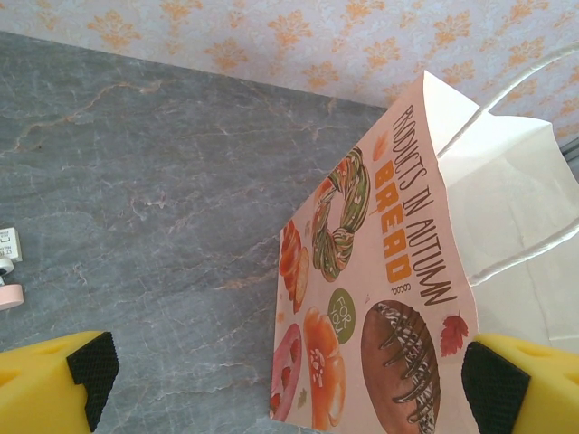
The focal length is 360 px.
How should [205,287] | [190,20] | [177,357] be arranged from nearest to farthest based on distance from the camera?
[177,357]
[205,287]
[190,20]

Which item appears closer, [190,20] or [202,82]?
[190,20]

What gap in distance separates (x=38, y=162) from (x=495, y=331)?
0.465m

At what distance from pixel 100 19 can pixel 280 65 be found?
0.234 metres

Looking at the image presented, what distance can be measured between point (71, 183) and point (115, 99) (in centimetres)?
12.9

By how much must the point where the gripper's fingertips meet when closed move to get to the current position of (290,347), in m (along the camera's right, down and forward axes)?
(0.004, 0.090, 0.248)

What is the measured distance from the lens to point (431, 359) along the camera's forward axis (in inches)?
6.79

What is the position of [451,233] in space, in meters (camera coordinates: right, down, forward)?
(0.081, 0.008, 0.171)

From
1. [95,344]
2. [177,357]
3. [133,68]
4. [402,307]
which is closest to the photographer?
[95,344]

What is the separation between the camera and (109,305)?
0.348 meters

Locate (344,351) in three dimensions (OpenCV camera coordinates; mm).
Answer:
(41, 92, 245)

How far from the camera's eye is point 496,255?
0.924 ft

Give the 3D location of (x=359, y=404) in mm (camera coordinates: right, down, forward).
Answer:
(46, 116, 219)

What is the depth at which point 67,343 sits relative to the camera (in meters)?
0.082

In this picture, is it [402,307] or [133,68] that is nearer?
[402,307]

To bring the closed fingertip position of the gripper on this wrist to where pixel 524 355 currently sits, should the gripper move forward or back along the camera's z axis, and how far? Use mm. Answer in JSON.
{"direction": "back", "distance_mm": 18}

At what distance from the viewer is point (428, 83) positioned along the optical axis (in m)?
0.217

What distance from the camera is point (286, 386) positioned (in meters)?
0.332

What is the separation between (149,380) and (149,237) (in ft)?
0.474

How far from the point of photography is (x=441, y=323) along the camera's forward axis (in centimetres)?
16.9

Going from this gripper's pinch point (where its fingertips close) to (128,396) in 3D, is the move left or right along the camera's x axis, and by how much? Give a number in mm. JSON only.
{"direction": "left", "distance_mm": 145}

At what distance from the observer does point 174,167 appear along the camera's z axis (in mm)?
433

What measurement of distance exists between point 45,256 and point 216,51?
1.083 ft

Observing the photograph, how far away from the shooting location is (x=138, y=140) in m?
0.431

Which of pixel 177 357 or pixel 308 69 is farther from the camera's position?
pixel 308 69

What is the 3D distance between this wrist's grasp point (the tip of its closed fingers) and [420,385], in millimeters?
117

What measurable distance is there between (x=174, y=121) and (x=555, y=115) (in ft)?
2.332
